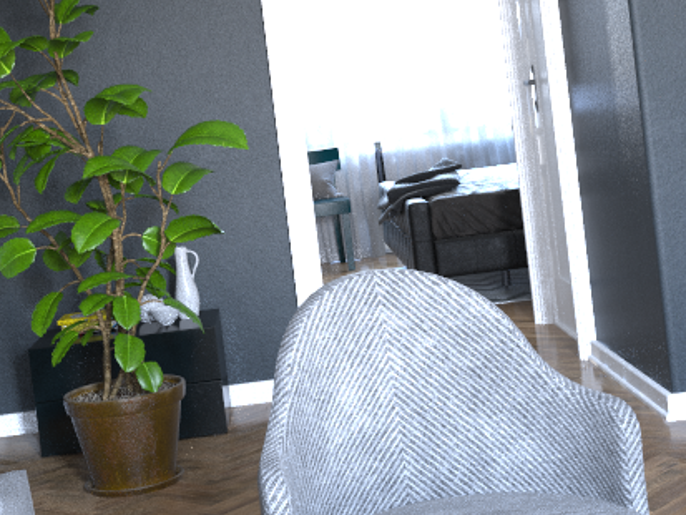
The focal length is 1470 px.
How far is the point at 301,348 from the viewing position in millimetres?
2508

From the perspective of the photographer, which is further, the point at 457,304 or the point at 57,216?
the point at 57,216

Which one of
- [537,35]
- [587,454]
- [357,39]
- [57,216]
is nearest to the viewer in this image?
[587,454]

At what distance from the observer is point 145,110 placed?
480 centimetres

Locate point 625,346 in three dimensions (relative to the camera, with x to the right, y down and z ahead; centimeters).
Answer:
(101, 31, 527)

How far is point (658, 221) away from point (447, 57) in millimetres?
5730

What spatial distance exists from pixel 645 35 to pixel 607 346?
1.45 m

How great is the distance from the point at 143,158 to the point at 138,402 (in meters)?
0.75

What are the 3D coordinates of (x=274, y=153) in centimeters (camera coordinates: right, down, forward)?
(-26, -40, 567)

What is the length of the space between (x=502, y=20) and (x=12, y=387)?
8.79 ft

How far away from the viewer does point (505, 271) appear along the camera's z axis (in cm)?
788

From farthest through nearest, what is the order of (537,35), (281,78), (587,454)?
(537,35), (281,78), (587,454)

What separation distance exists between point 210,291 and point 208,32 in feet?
3.27

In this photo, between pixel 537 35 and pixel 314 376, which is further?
pixel 537 35

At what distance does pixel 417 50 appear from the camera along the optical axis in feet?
33.4

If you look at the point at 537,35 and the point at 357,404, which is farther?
the point at 537,35

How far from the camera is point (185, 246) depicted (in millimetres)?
5691

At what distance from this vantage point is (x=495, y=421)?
2.62 meters

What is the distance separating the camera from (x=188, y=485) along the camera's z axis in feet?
15.1

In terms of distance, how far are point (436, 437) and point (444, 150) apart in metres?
7.72

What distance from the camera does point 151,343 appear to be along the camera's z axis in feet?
17.0

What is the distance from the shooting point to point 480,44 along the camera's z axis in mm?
10144

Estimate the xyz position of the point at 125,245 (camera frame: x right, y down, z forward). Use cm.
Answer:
(-83, -5, 568)
